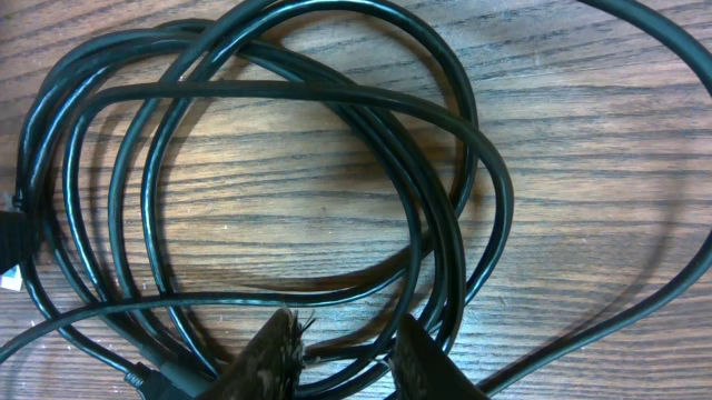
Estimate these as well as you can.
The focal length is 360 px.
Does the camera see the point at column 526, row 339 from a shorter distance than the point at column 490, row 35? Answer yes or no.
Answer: No.
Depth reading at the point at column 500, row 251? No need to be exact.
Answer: 122 millimetres.
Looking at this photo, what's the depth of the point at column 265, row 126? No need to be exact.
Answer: 127 millimetres.
